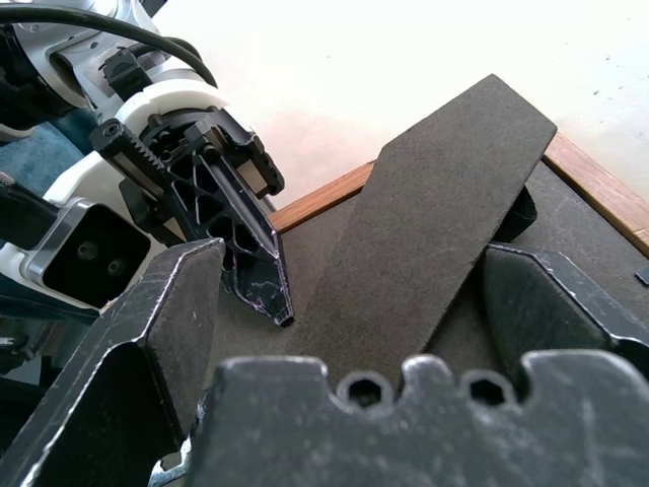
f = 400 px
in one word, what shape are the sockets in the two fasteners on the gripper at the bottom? hexagonal
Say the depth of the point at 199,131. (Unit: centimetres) 14.5
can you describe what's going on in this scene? a dark gripper's jaws frame the bottom of the view, over a dark grey surface with a strip of wood along its edge. a long, flat grey-brown piece sits tilted in the middle, with a bit of something black showing beneath it. another robot arm with a black gripper and white parts reaches in from the upper left, and the background behind is pale.
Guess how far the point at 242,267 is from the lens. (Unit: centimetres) 14.0
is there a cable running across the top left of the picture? yes, a black one
